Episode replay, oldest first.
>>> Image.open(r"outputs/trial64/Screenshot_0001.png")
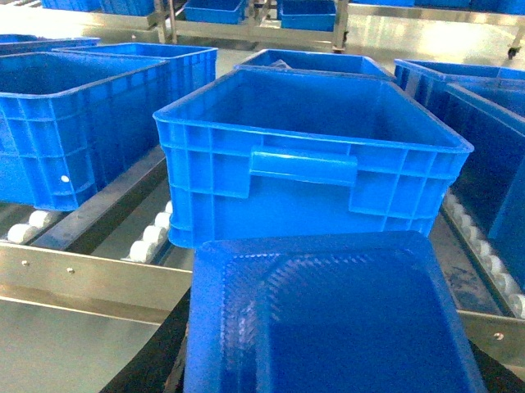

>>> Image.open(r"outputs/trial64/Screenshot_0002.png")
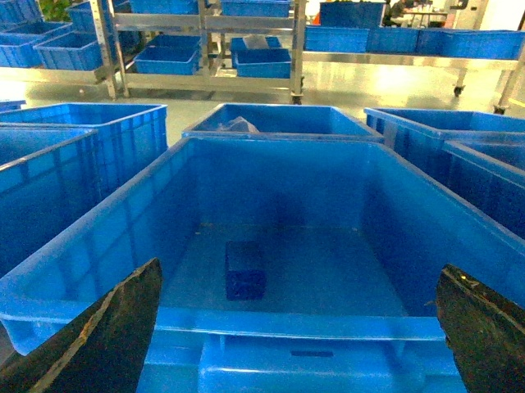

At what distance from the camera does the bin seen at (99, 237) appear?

10 inches.

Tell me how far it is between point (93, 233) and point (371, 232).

16 inches.

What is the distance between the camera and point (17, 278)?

7 inches.

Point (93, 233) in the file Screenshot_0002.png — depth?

9 inches.

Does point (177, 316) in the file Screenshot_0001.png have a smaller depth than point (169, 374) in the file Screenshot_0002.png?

Yep.

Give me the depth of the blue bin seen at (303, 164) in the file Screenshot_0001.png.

12 inches.

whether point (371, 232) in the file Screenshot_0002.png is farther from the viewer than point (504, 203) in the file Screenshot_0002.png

Yep.

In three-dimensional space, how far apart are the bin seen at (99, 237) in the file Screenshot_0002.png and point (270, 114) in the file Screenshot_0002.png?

31 inches.

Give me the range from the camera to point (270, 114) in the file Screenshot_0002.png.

38 inches.

